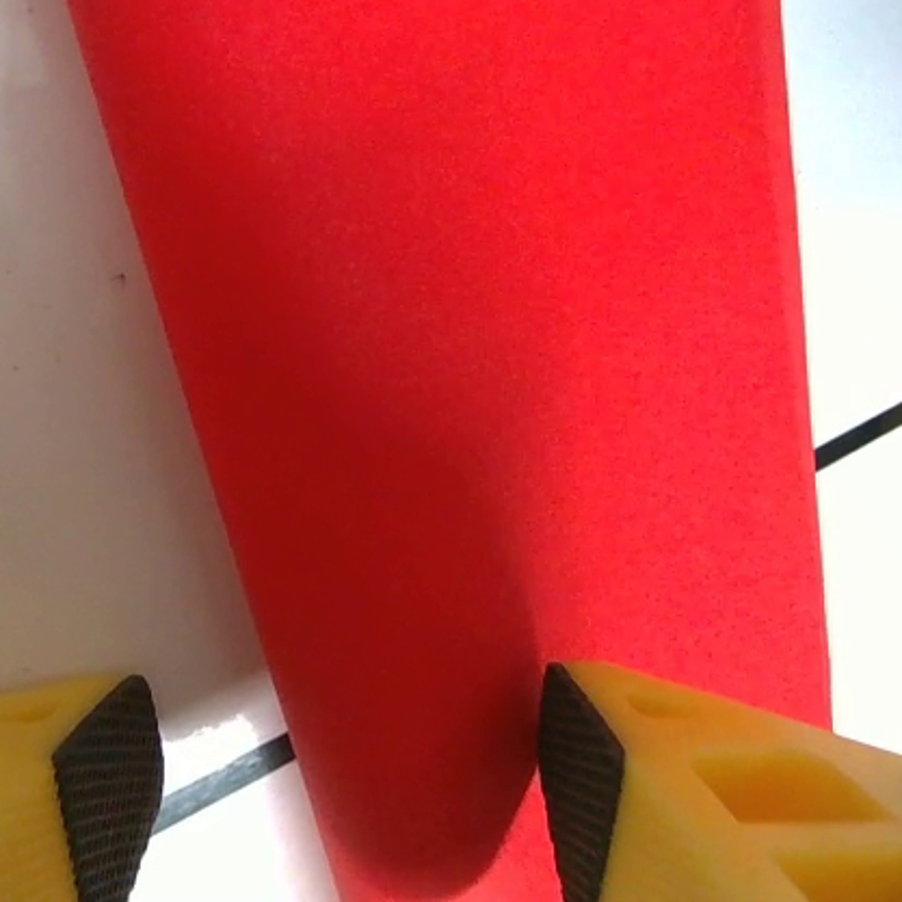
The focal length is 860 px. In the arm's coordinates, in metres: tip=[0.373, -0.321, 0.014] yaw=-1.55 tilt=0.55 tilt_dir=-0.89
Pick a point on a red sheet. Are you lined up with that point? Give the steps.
Red sheet: pixel (448, 117)
Where the gripper would land: (328, 688)
Gap right in the picture ≈ 0.012 m
Gap up in the picture ≈ 0.062 m
Picture right, in the arm's axes = (cos(yaw), sin(yaw)) = (cos(-1.55), sin(-1.55)) = (0.021, -1.000)
Picture up, in the arm's axes = (-sin(yaw), cos(yaw)) = (1.000, 0.021)
Move = gap right · picture right + gap up · picture up = 0.012 · (0.021, -1.000) + 0.062 · (1.000, 0.021) = (0.062, -0.011) m
New position = tip + move = (0.373, -0.321) + (0.062, -0.011) = (0.435, -0.332) m
Length of the move = √(0.062² + (-0.011)²) = 0.063 m
Lined up (within 0.02 m)? 0.063 ≥ 0.02, so no
